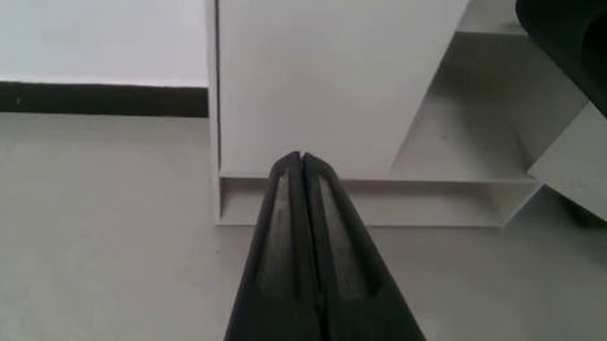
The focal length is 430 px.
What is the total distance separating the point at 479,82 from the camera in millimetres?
877

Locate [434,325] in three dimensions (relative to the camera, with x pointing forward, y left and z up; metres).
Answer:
(0.719, -0.215, -0.259)

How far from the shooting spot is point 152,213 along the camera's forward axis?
0.746m

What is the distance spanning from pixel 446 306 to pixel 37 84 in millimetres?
868

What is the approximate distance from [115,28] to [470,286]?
788 millimetres

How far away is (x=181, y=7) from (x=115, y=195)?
0.358 metres

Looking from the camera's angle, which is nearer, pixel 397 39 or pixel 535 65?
pixel 397 39

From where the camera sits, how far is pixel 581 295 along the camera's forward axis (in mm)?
807

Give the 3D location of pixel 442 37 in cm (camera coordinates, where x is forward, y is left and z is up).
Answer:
(51.5, -15.9, 15.5)

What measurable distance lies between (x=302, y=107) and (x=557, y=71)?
437 millimetres

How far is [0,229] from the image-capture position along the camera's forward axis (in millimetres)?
677

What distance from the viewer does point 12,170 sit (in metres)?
0.748

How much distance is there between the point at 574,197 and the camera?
0.708 metres

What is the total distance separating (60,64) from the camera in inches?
30.66

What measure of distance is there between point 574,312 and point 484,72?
0.474 metres

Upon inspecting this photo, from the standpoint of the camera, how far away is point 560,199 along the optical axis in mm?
925

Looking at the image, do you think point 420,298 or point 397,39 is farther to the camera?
point 420,298

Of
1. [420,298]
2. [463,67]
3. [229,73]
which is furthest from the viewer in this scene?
[463,67]

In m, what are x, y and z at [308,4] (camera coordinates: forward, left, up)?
(0.461, -0.003, 0.177)

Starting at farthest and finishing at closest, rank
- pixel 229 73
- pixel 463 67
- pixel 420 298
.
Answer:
pixel 463 67, pixel 420 298, pixel 229 73

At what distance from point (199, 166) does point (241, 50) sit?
381 millimetres

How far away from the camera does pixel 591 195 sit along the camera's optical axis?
691 mm

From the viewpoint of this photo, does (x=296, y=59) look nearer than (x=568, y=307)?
Yes
